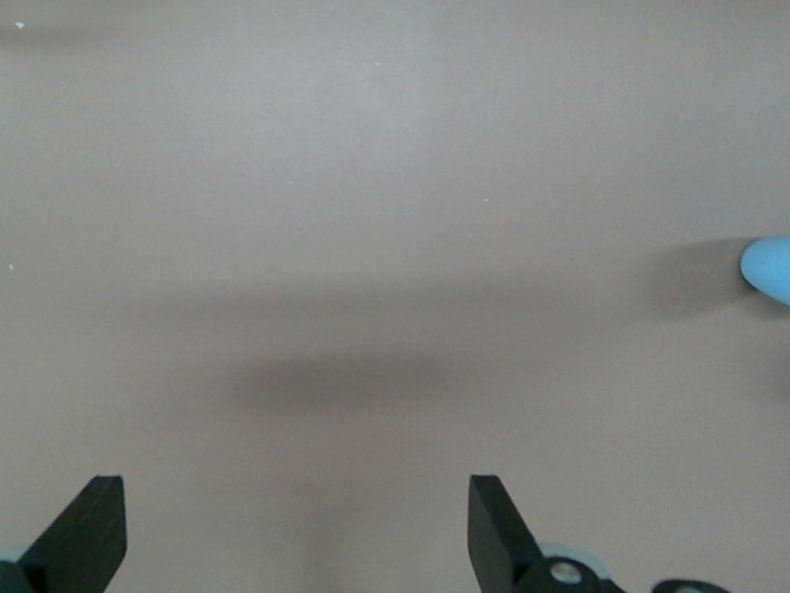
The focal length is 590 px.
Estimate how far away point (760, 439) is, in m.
0.638
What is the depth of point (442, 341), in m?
0.626
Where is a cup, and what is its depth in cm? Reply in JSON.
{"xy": [783, 273], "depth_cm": 54.4}
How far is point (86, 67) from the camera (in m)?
0.581
